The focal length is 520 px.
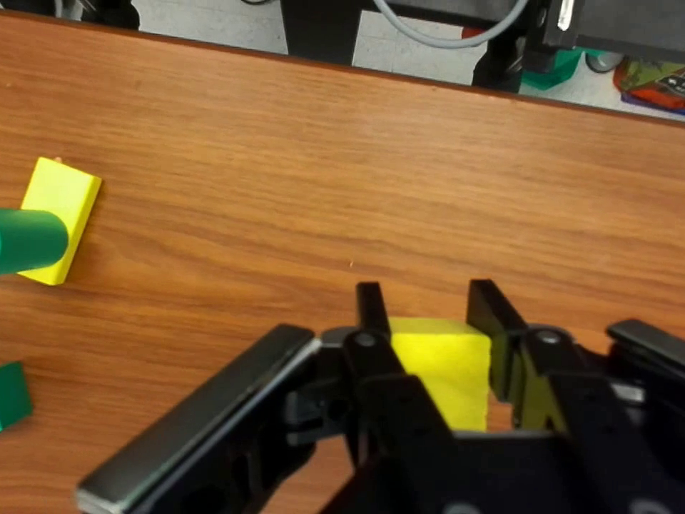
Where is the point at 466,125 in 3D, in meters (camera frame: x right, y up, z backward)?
(0.072, 0.077, -0.307)

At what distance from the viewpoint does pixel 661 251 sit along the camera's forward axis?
1.040 feet

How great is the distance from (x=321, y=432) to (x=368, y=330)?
0.026m

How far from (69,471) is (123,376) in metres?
0.066

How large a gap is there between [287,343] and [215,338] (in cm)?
20.2

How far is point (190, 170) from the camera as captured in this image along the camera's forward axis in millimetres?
303

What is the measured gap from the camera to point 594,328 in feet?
1.045

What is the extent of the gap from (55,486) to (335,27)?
18.50 inches

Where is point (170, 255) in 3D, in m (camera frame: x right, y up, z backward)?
(-0.100, 0.001, -0.306)

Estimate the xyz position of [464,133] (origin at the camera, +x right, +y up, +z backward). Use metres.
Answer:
(0.072, 0.072, -0.307)

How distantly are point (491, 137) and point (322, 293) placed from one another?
0.135 metres

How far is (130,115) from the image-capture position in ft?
0.981

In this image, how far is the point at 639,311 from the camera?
319 mm

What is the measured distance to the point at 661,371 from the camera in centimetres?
11.3

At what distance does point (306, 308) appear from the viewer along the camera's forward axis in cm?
31.1

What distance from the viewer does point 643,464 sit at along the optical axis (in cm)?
7.8

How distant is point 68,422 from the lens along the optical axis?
0.311 meters

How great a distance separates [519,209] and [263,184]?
0.498 feet
